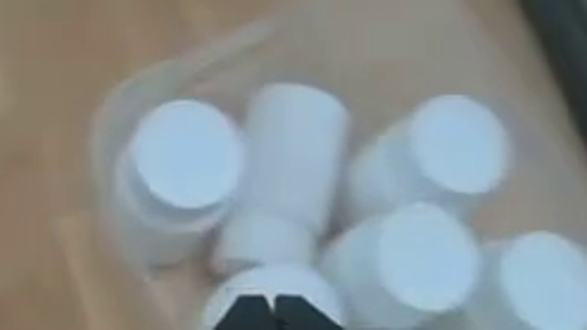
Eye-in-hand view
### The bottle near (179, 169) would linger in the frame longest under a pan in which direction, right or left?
left

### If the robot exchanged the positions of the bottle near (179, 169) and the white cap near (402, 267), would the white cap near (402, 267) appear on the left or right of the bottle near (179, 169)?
left

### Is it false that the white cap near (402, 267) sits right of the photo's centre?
no

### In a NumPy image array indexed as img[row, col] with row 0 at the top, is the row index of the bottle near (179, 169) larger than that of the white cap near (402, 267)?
no

